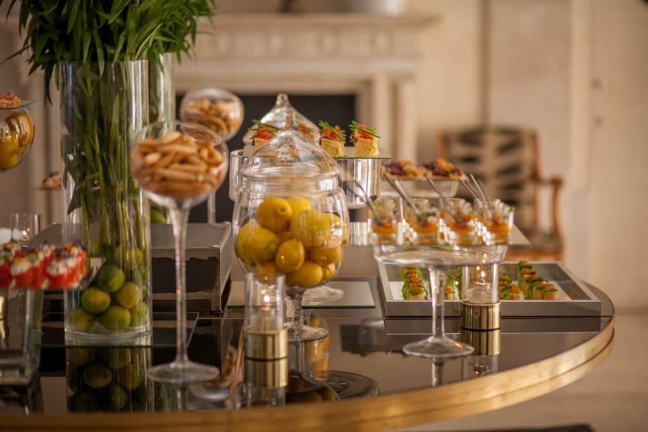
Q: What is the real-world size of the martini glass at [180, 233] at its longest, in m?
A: Approx. 0.407 meters.
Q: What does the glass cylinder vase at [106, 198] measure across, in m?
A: Approx. 0.135 meters.
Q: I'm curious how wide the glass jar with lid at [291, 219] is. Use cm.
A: Approx. 19.5 centimeters.
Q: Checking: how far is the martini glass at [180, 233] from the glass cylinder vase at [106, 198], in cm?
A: Approx. 21.3 centimeters.
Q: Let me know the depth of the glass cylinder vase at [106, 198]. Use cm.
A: Approx. 224.0 centimeters.
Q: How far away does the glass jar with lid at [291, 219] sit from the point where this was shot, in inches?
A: Approx. 87.0 inches.
